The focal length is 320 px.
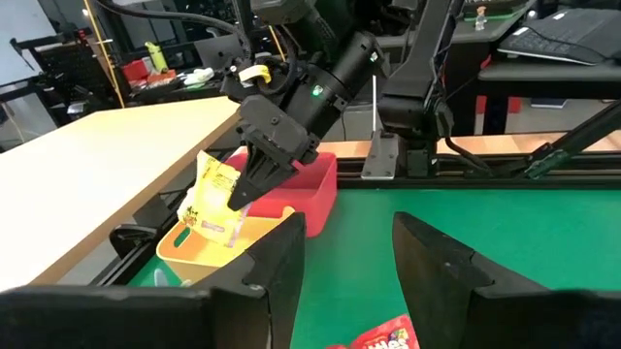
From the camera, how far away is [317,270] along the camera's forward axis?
0.36m

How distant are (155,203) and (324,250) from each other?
0.35 m

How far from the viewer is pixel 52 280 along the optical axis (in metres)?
0.42

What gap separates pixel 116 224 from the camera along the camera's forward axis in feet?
1.72

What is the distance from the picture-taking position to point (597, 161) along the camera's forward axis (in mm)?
415

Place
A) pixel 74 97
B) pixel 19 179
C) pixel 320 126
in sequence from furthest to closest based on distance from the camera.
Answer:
pixel 74 97 → pixel 19 179 → pixel 320 126

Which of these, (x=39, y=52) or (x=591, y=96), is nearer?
(x=591, y=96)

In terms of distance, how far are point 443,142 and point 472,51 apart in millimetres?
296

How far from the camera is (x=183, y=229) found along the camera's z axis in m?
0.39

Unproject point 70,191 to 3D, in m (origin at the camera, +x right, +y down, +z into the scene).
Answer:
(-0.492, 0.028, 0.629)

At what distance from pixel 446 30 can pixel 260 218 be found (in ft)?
1.07

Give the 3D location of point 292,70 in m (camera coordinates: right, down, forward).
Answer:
(-0.018, -0.092, 0.270)

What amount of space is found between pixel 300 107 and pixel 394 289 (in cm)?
20.6

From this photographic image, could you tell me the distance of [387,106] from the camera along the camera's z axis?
397mm

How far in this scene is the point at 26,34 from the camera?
3.09 m

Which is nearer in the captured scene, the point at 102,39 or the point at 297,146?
the point at 297,146

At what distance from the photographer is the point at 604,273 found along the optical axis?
294 mm

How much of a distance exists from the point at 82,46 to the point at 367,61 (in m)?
2.15

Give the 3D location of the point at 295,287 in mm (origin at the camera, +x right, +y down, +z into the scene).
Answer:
(-5, 32, 90)

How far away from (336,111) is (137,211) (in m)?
0.46

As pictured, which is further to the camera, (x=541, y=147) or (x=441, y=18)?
(x=541, y=147)

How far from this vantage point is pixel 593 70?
567 millimetres

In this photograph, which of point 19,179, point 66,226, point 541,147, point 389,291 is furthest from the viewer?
point 19,179
